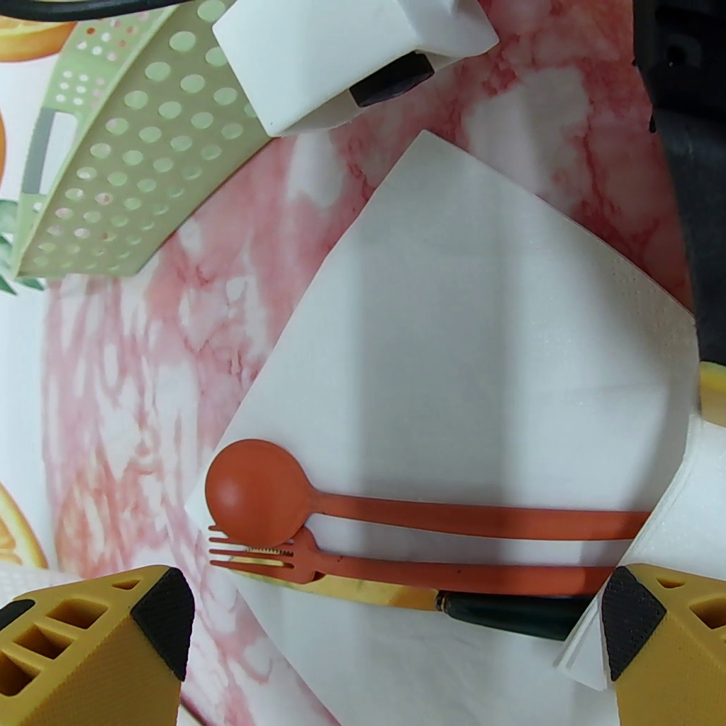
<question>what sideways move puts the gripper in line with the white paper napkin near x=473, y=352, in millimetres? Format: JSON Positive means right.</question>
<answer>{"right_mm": 30}</answer>
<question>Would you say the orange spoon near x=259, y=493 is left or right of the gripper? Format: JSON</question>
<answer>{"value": "left"}</answer>
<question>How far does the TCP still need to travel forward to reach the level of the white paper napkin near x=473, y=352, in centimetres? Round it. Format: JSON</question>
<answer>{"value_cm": 6}</answer>
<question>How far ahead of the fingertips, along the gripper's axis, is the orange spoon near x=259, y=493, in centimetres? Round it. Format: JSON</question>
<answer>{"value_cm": 6}</answer>
